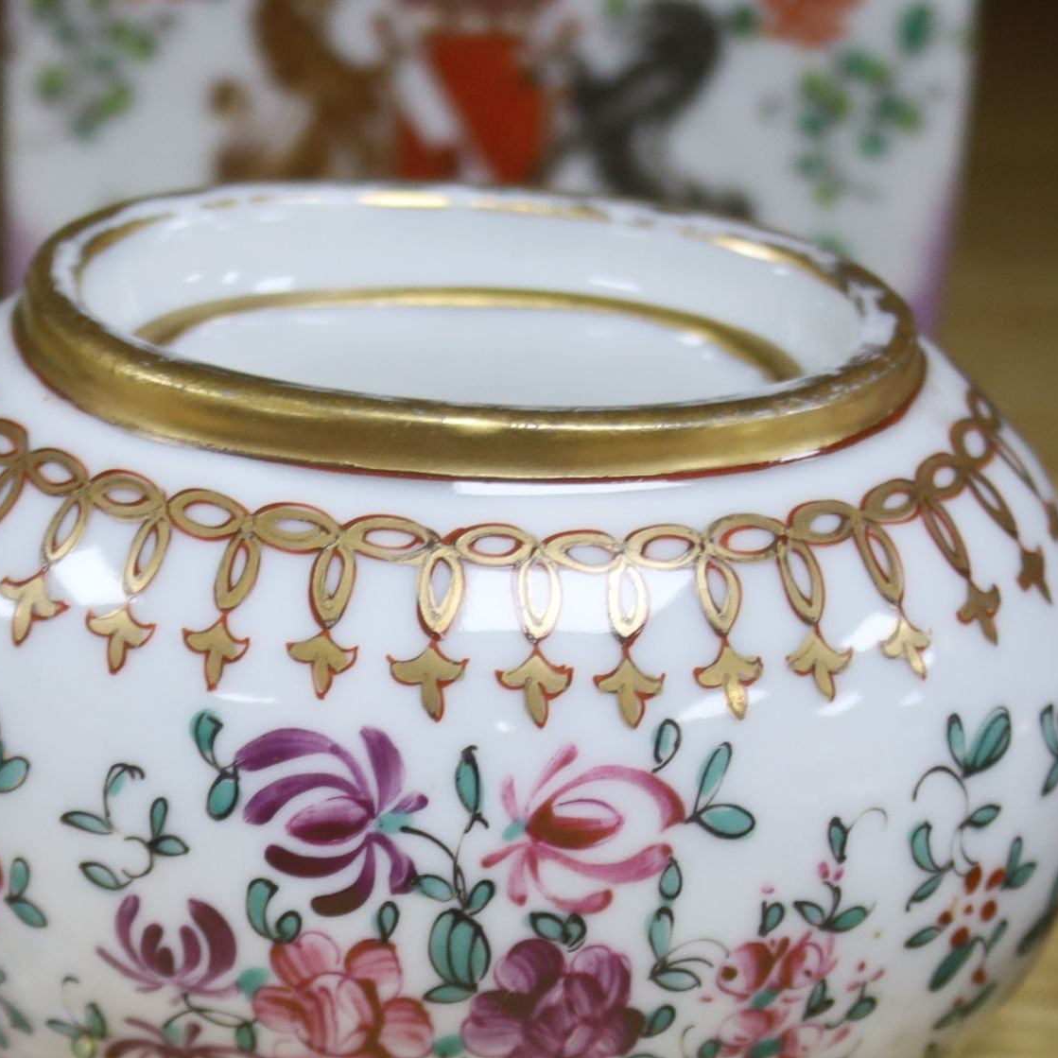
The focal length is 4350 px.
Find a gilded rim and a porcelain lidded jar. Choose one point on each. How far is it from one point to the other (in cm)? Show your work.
Gilded rim: pixel (442, 424), depth ≈ 40.0 cm
Porcelain lidded jar: pixel (456, 707), depth ≈ 39.8 cm
Gap in the image plane ≈ 2.6 cm
Depth gap = 40.0 − 39.8 = 0.2 cm
Distance = √(gap in the image plane² + depth gap²) = √(2.6² + 0.2²) = 2.6 cm
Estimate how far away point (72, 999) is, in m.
0.421
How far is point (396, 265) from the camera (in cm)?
46.2
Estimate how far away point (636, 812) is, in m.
0.400
